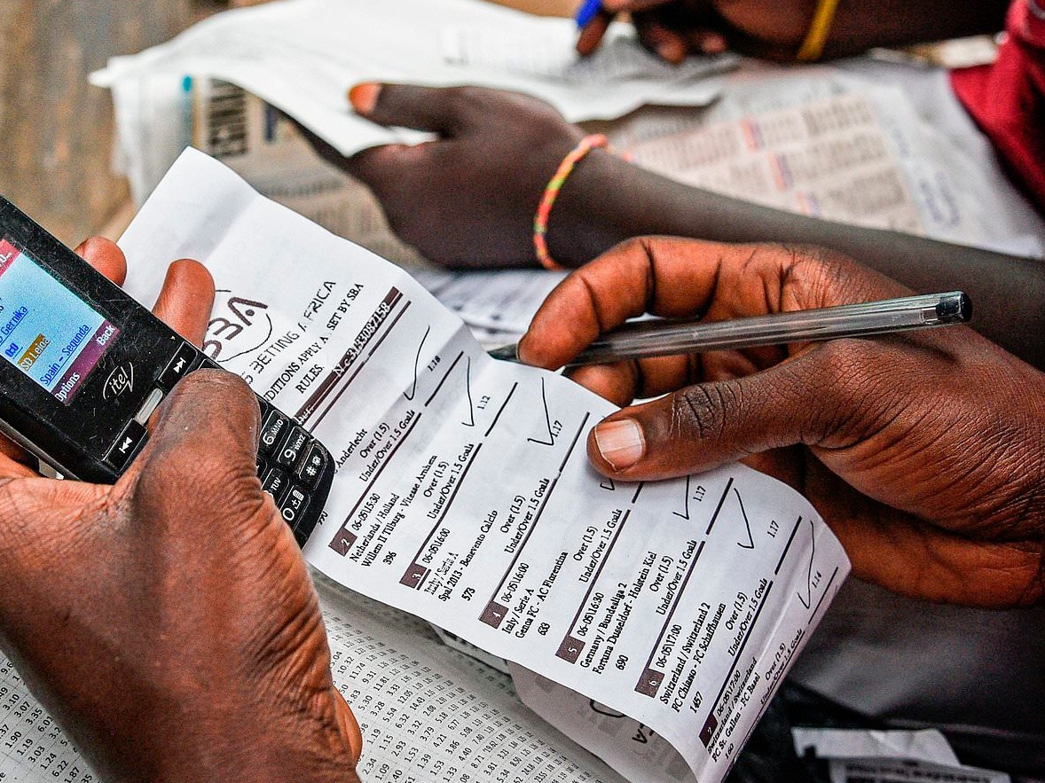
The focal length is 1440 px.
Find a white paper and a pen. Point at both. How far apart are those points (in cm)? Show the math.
White paper: at (498, 482), depth ≈ 33.0 cm
Pen: at (768, 328), depth ≈ 32.8 cm
Difference across the image ≈ 7.1 cm
Depth difference = 33.0 − 32.8 = 0.2 cm
Distance = √(difference across the image² + depth difference²) = √(7.1² + 0.2²) = 7.1 cm
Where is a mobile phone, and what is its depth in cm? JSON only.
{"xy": [58, 350], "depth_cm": 30.3}
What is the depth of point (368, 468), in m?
0.329
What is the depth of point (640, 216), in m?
0.450
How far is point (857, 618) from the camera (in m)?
0.386
